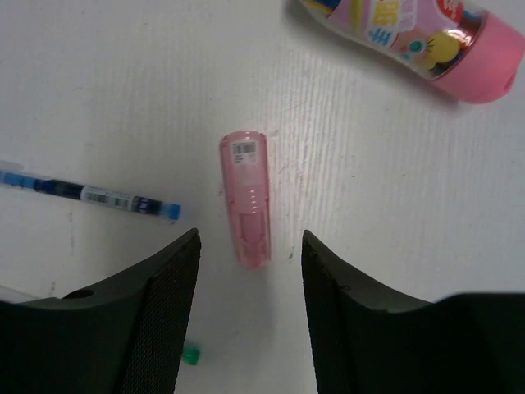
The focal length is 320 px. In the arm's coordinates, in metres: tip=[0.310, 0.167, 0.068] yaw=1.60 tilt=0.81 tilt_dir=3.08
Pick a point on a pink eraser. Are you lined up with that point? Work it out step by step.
Pink eraser: at (246, 199)
Spot straight below the gripper: (245, 223)
Error right in the picture ≈ 0.000 m
Error up in the picture ≈ 0.015 m
Picture right, in the arm's axes = (cos(yaw), sin(yaw)) = (cos(1.60), sin(1.60)) = (-0.029, 1.000)
Picture up, in the arm's axes = (-sin(yaw), cos(yaw)) = (-1.000, -0.029)
Move = error right × picture right + error up × picture up = 0.000 × (-0.029, 1.000) + 0.015 × (-1.000, -0.029) = (-0.015, 0.000) m
Target = tip + move = (0.310, 0.167) + (-0.015, 0.000) = (0.295, 0.167) m
Length of the move = √((-0.015)² + 0.000²) = 0.015 m
Lined up (within 0.02 m)? 0.015 < 0.02, so yes
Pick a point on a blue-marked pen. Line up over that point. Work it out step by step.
Blue-marked pen: at (90, 193)
Spot straight below the gripper: (245, 223)
Error right in the picture ≈ -0.093 m
Error up in the picture ≈ 0.018 m
Picture right, in the arm's axes = (cos(yaw), sin(yaw)) = (cos(1.60), sin(1.60)) = (-0.029, 1.000)
Picture up, in the arm's axes = (-sin(yaw), cos(yaw)) = (-1.000, -0.029)
Move = error right × picture right + error up × picture up = -0.093 × (-0.029, 1.000) + 0.018 × (-1.000, -0.029) = (-0.015, -0.094) m
Target = tip + move = (0.310, 0.167) + (-0.015, -0.094) = (0.295, 0.073) m
Length of the move = √((-0.015)² + (-0.094)²) = 0.095 m
Lined up to begin with (within 0.02 m)? 0.095 ≥ 0.02, so no
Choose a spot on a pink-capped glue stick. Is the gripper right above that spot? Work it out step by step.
Pink-capped glue stick: at (418, 37)
Spot straight below the gripper: (245, 223)
Error right in the picture ≈ 0.090 m
Error up in the picture ≈ 0.103 m
Picture right, in the arm's axes = (cos(yaw), sin(yaw)) = (cos(1.60), sin(1.60)) = (-0.029, 1.000)
Picture up, in the arm's axes = (-sin(yaw), cos(yaw)) = (-1.000, -0.029)
Move = error right × picture right + error up × picture up = 0.090 × (-0.029, 1.000) + 0.103 × (-1.000, -0.029) = (-0.106, 0.087) m
Target = tip + move = (0.310, 0.167) + (-0.106, 0.087) = (0.204, 0.254) m
Length of the move = √((-0.106)² + 0.087²) = 0.137 m
Lined up (within 0.02 m)? 0.137 ≥ 0.02, so no
